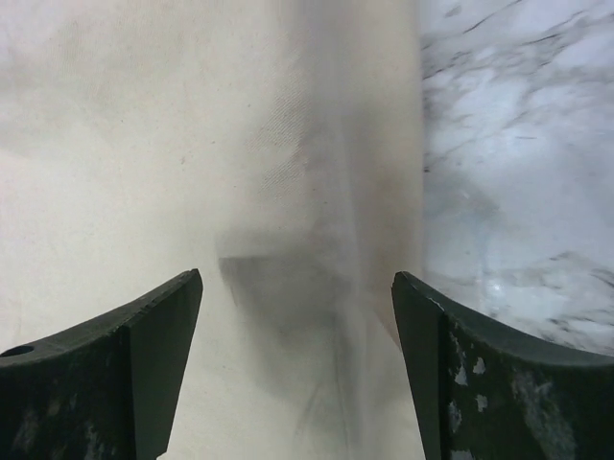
<question>How far into the scene is the spot at x=523, y=298, counting from the camera in centimeters?</question>
<answer>18.1 centimetres.</answer>
<question>Which is the more faraway one, the spot at x=475, y=75 or the spot at x=149, y=379?</question>
<answer>The spot at x=475, y=75.</answer>
<question>Give me the direct distance from the spot at x=475, y=75 to the spot at x=523, y=298. Measure in centimeters.</question>
<answer>10.8 centimetres.</answer>
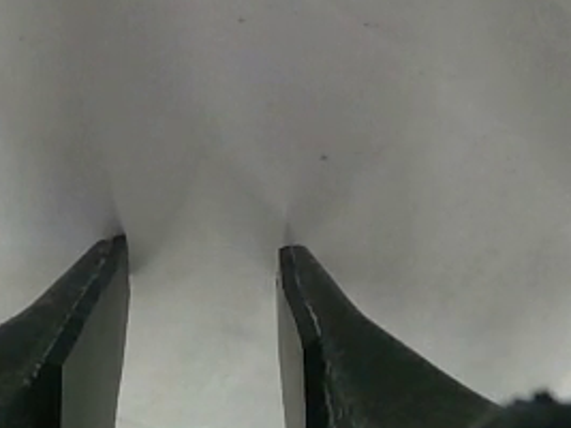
<question>How far into the scene is the spot at x=450, y=37, counting from the camera in centimeters?</question>
<answer>14.1 centimetres.</answer>
<question>Give me the direct distance from the spot at x=392, y=123 to the spot at x=212, y=287. Measure in centimeters.</question>
<answer>4.6 centimetres.</answer>
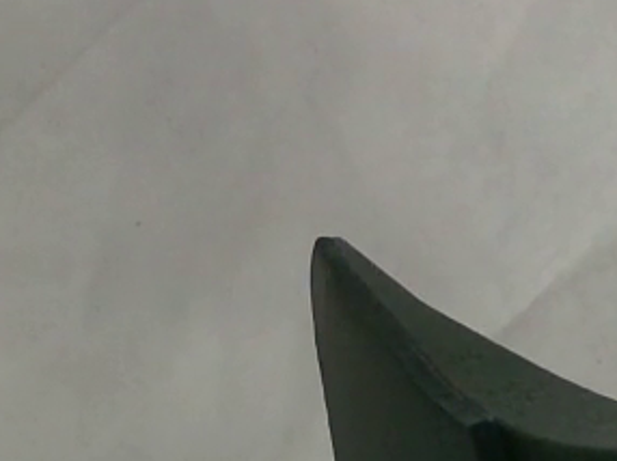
<question>How far into the scene is the spot at x=199, y=57, counting from the camera in centimeters?</question>
<answer>24.5 centimetres.</answer>
<question>Give me the direct distance from the spot at x=65, y=352 to the spot at x=613, y=274. Measure in centimeters.</question>
<answer>19.0 centimetres.</answer>
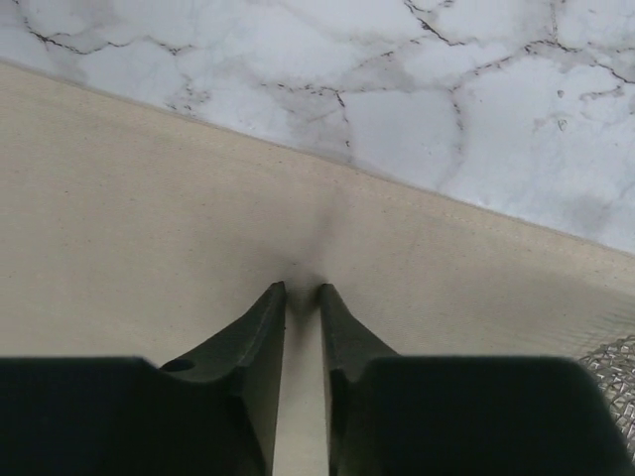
<question>How far into the scene is the spot at x=402, y=304, counting from the camera in centimeters?</question>
<answer>15.4 centimetres.</answer>
<question>Give me the direct distance from the spot at x=19, y=58 to the spot at x=601, y=48. Measure in centimeters.</question>
<answer>20.2 centimetres.</answer>
